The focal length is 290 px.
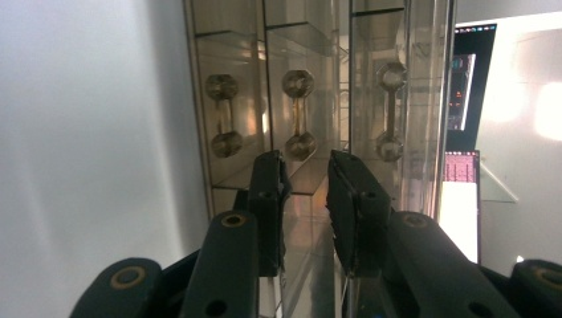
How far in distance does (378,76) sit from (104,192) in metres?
0.106

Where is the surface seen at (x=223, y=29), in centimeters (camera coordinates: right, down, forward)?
(-2.4, -5.4, 12.1)

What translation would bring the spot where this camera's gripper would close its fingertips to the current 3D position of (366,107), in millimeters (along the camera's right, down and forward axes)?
(25, -26, 0)

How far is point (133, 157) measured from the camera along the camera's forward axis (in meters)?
0.107

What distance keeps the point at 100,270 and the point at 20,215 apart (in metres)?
0.032

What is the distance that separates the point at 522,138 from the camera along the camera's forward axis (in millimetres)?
2027

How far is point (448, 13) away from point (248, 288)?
0.108 metres

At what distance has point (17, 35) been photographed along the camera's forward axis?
0.239ft

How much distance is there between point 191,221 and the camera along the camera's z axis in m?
0.139

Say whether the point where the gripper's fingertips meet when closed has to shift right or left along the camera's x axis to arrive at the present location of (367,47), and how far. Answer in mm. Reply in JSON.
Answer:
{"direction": "right", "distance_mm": 24}

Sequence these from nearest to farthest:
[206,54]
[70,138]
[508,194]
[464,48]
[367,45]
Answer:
[70,138]
[367,45]
[206,54]
[464,48]
[508,194]

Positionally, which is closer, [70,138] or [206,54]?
[70,138]

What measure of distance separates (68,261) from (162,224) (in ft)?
0.125

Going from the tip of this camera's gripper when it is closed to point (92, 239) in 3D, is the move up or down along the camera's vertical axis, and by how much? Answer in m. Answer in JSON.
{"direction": "down", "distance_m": 0.020}

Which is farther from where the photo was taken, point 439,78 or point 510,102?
point 510,102

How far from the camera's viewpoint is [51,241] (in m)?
0.082

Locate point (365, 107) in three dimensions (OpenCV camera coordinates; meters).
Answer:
(0.033, -0.020, 0.113)

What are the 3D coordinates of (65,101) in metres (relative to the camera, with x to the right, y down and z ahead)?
(-0.063, -0.017, 0.084)

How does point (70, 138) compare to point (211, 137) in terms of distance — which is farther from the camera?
point (211, 137)

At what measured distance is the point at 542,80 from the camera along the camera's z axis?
186.1 centimetres

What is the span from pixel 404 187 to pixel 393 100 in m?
0.034

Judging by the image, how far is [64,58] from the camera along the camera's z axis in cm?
8.3

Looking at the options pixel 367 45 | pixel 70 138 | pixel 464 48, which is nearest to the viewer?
pixel 70 138

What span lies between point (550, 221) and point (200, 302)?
297.0 cm

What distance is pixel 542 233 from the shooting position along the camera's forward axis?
2205 mm

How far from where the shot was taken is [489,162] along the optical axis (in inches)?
85.41

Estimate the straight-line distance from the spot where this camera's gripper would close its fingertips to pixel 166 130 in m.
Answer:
0.060
